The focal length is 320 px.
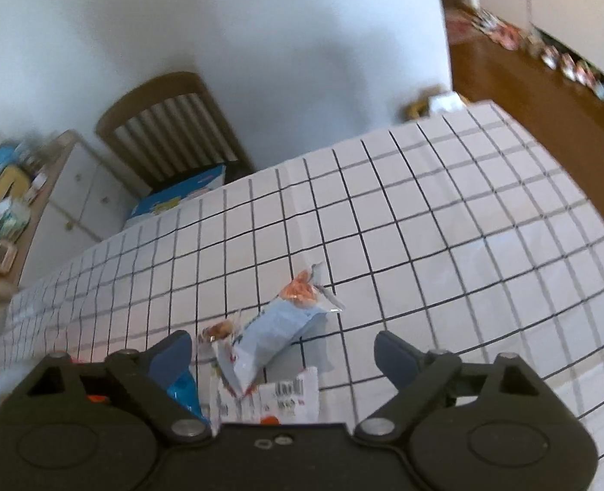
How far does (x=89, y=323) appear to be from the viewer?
0.37 metres

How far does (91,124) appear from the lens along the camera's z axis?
834 mm

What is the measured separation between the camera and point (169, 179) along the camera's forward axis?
1.05 m

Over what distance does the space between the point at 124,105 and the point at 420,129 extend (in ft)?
2.81

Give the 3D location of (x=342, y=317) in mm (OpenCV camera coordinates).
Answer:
(35, 61, 268)

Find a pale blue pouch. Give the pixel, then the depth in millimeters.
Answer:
(278, 333), 251 millimeters

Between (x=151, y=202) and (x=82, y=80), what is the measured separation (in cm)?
47.5

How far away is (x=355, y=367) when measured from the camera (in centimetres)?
24.3

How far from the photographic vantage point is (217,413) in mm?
232

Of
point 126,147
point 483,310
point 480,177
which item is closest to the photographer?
point 483,310

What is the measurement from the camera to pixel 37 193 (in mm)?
701

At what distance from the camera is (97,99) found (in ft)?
2.55

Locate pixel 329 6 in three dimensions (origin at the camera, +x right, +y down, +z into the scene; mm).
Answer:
(86, -665, 712)

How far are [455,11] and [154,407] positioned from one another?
299.1 cm

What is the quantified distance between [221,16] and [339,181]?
692 millimetres

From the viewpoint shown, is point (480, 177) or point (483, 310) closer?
point (483, 310)

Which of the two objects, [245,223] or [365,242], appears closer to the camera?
[365,242]

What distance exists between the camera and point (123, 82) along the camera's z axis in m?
0.77
